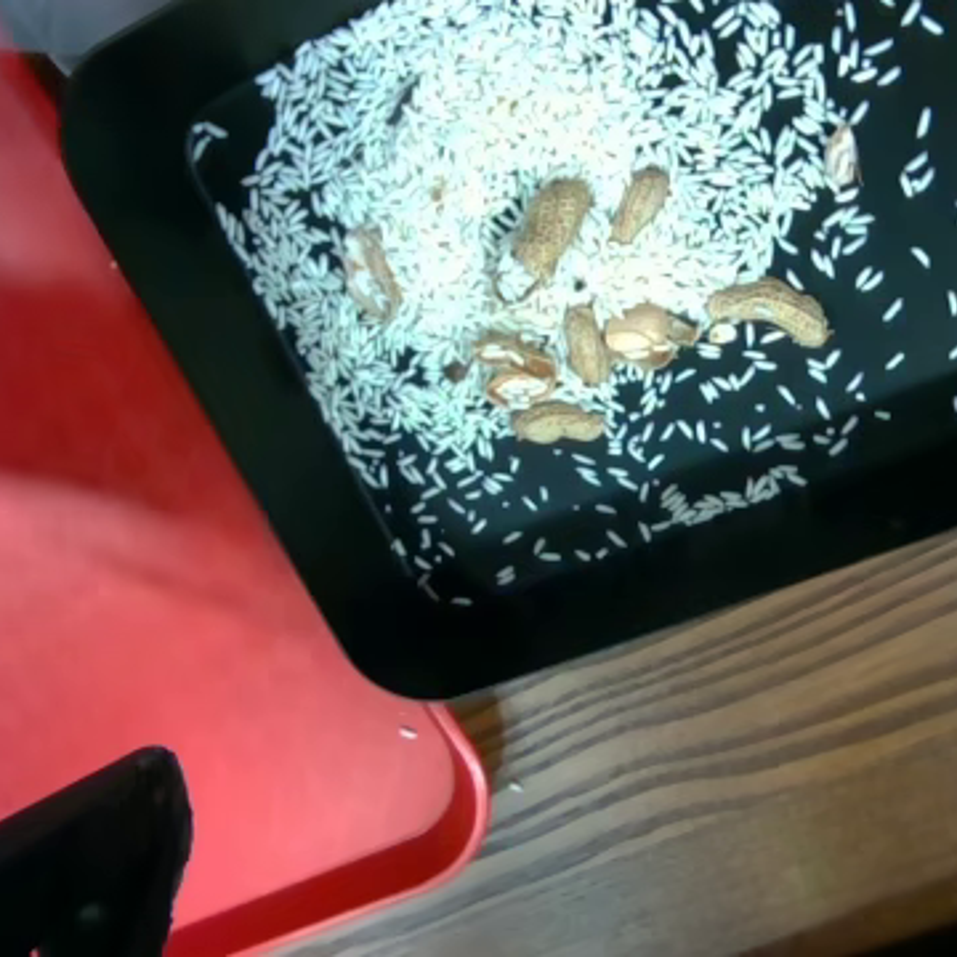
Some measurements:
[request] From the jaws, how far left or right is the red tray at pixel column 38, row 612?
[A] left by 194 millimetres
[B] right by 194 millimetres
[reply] A
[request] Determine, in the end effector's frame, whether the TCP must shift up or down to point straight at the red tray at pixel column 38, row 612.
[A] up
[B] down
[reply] B
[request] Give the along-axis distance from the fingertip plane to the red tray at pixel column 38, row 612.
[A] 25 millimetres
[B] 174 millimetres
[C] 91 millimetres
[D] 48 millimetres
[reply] B
